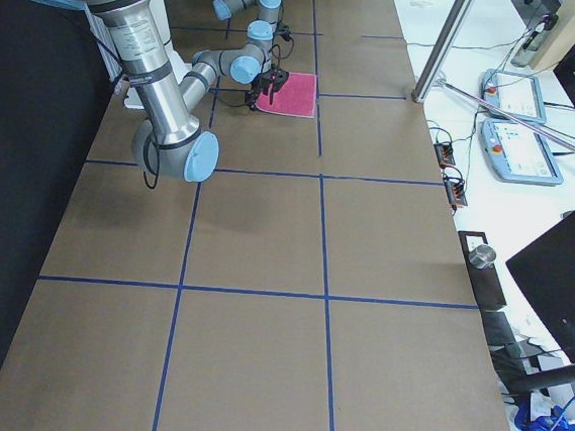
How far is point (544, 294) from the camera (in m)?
0.900
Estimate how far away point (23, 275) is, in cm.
113.9
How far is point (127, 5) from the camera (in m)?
0.620
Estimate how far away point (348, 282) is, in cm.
103.1
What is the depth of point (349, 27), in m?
1.721
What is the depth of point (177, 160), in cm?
82.9
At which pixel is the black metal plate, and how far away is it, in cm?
(486, 284), 106.4 cm
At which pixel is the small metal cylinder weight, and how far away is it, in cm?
(484, 255), 108.7 cm
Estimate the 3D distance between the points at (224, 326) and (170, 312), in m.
0.150
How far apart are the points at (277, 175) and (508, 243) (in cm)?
78.6
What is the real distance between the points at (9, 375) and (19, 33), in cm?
86.7
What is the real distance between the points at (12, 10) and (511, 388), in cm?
160.9
